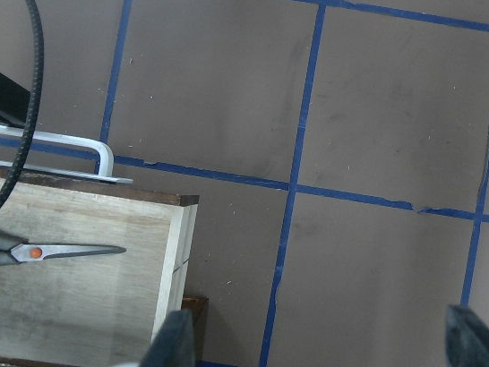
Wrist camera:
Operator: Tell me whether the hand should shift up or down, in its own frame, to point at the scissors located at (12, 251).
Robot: It's down in the gripper's frame.
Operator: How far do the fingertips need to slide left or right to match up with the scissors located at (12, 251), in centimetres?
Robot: I'd say 26.0 centimetres to the left.
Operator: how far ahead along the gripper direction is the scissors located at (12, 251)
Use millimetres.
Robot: 208 millimetres along the approach axis.
